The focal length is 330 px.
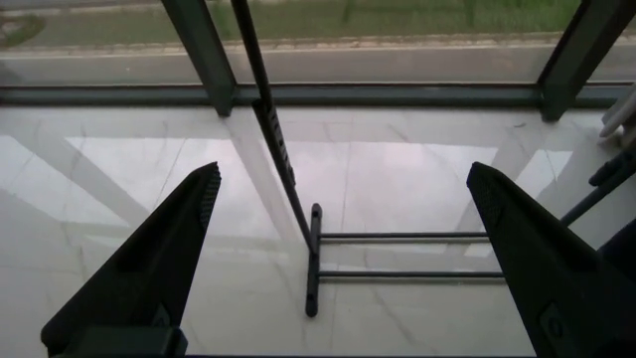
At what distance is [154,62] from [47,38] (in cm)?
46.1

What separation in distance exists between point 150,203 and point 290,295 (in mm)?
687

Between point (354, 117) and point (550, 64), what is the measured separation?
0.792 m

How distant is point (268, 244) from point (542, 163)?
1069 mm

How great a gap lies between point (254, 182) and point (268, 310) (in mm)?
495

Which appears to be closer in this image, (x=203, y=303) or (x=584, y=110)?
(x=203, y=303)

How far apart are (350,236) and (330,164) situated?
321mm

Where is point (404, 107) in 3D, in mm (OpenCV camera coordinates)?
(389, -310, 1413)

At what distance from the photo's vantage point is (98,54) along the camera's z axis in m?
1.441

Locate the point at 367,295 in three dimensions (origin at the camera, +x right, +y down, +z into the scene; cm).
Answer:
(16.5, 37.5, 103.6)

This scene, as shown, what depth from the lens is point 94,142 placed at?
1.485 meters

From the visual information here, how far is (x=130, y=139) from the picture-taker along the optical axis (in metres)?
1.475

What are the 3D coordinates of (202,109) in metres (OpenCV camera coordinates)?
(-0.538, -0.327, 1.531)

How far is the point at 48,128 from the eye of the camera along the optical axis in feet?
5.130

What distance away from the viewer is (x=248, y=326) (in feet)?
3.336

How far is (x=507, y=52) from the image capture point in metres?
1.249

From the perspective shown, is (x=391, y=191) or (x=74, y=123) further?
(x=74, y=123)

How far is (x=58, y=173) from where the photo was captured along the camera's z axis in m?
1.413

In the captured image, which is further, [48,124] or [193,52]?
[48,124]

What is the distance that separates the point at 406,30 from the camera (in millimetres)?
1215

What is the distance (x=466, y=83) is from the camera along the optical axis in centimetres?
137.1
